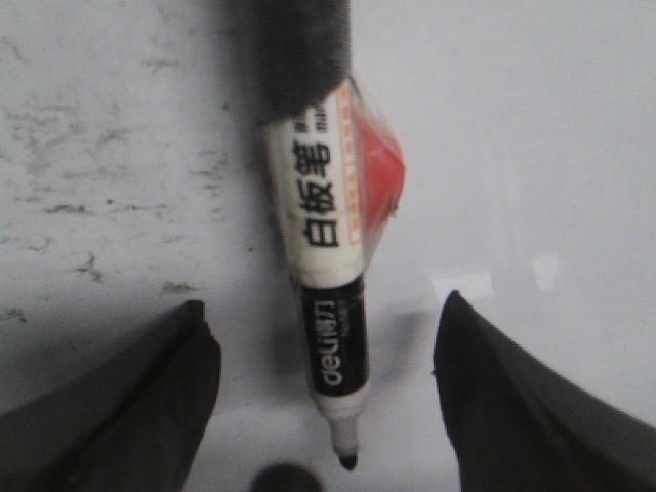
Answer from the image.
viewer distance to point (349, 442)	4.8in.
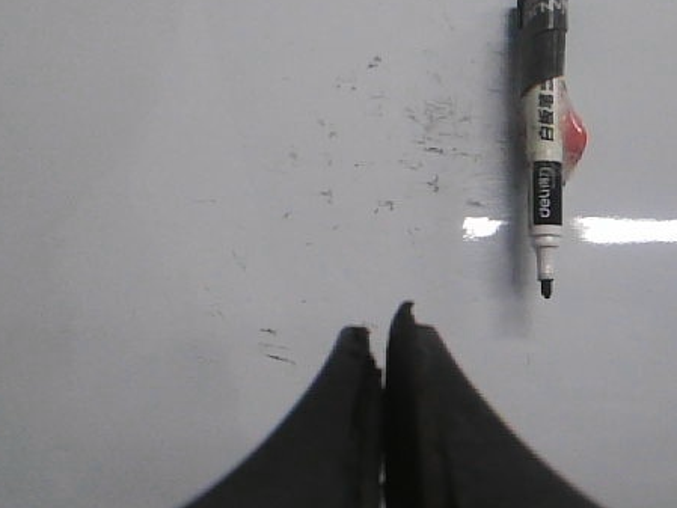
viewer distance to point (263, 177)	13.6in.
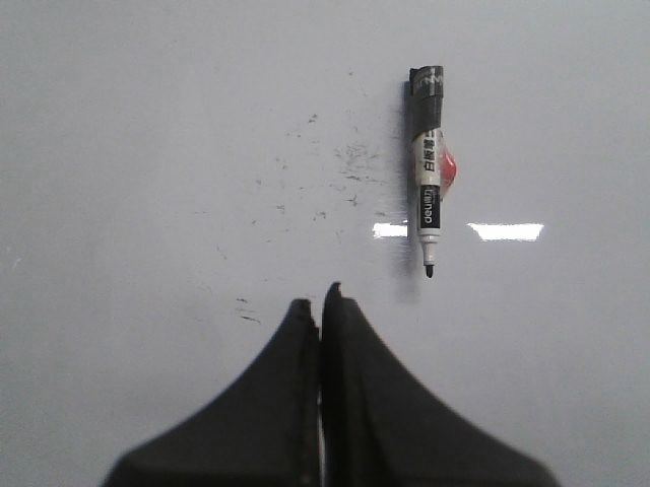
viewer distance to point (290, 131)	13.6in.
